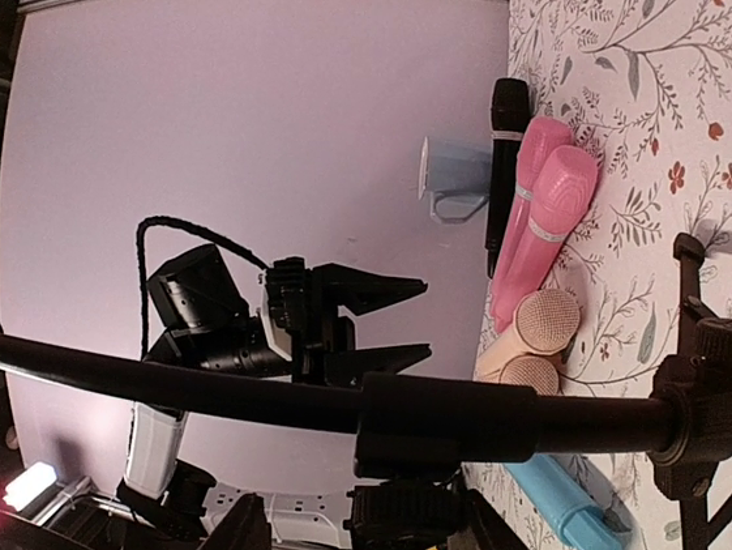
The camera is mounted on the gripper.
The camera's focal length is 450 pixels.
true distance point column 31, row 474 to point column 28, row 472 (millimeters): 11
point column 31, row 474 depth from viewpoint (millimeters): 632
point column 407, row 362 depth value (millimeters): 331
point column 28, row 472 depth (from camera) (millimeters): 631
distance between point column 474, row 103 and point column 373, row 288 (millimeters): 430
nearer the camera, point column 373, row 288 or point column 650, row 523: point column 650, row 523
less depth (point column 521, row 311 vs point column 474, row 103): point column 521, row 311
